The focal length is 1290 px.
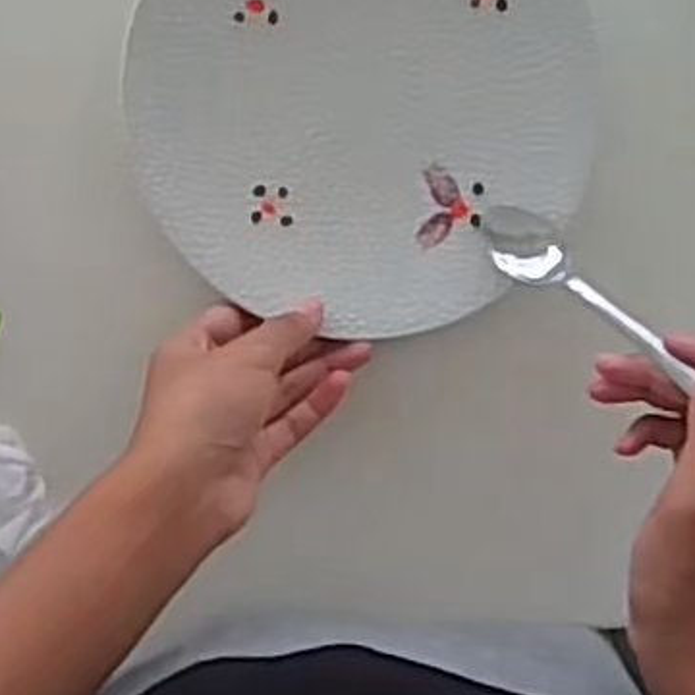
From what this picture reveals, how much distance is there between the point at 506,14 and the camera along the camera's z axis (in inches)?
22.25

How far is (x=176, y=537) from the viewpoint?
46.2 centimetres

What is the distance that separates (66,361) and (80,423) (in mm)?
29

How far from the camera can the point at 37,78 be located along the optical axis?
1.926 feet

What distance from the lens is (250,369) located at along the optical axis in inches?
19.66

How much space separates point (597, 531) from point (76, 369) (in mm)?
248

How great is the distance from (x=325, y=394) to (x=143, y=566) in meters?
0.136

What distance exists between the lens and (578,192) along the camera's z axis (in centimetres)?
57.5

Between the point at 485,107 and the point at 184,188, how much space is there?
0.454ft

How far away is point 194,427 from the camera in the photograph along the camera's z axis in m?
0.468

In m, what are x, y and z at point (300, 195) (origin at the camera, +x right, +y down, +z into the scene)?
(-0.021, -0.067, 0.570)

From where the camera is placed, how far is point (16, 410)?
0.576m

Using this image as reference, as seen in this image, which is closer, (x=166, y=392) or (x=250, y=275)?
(x=166, y=392)

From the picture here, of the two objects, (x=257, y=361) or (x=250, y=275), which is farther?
(x=250, y=275)

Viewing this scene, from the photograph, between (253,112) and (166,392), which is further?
(253,112)

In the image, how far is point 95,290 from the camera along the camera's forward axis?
597mm

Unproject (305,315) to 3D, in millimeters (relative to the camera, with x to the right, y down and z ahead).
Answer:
(-18, -14, 550)

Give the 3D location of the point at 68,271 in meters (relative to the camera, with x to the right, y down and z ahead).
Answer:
(-0.130, -0.035, 0.594)

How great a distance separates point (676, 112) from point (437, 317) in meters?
0.145

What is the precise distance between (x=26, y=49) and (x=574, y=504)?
0.326 metres

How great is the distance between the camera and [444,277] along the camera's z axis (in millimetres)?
569
